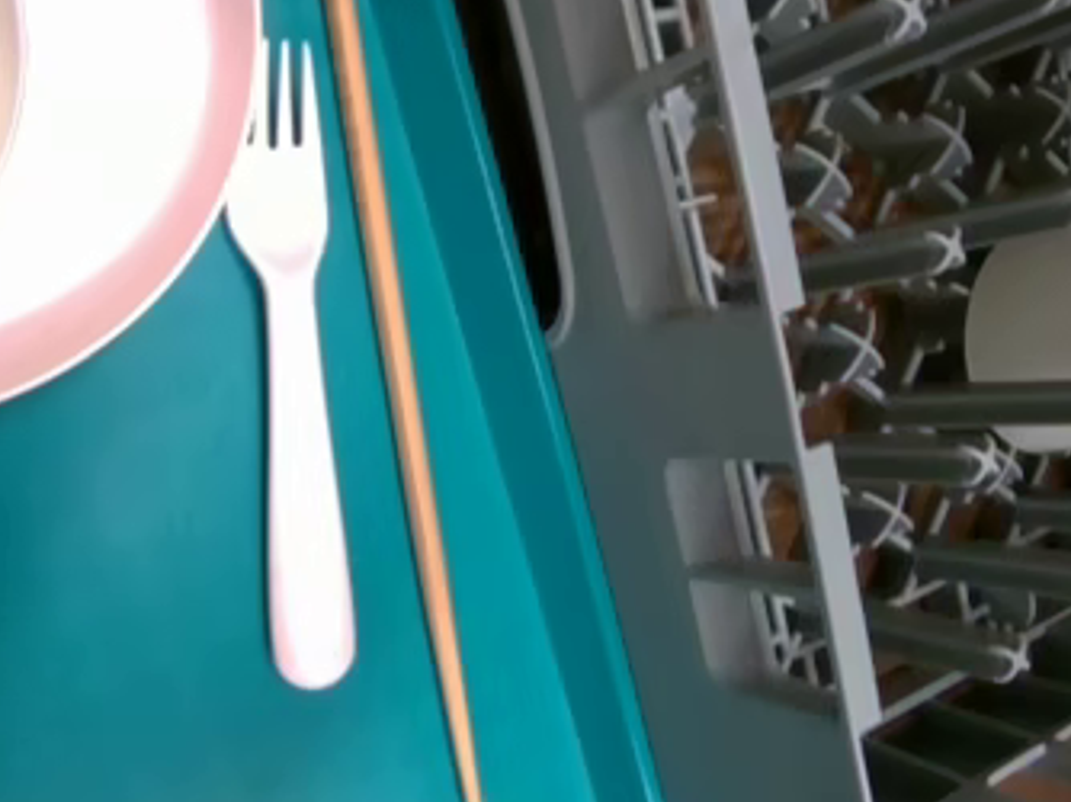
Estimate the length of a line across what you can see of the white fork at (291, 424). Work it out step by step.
Physical span ≈ 16.2 cm
Edges: (266, 43), (309, 686)
Span in the image = √((309 - 266)² + (686 - 43)²) = 644 px
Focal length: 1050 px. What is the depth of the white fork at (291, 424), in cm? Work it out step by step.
Distance from the camera = focal length × physical span / span in the image = 1050 × 16.2 / 644 = 26.4 cm
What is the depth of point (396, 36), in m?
0.270
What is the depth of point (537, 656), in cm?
31.0
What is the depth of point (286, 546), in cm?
26.5
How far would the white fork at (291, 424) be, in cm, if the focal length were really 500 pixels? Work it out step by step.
Distance from the camera = focal length × physical span / span in the image = 500 × 16.2 / 644 = 12.6 cm
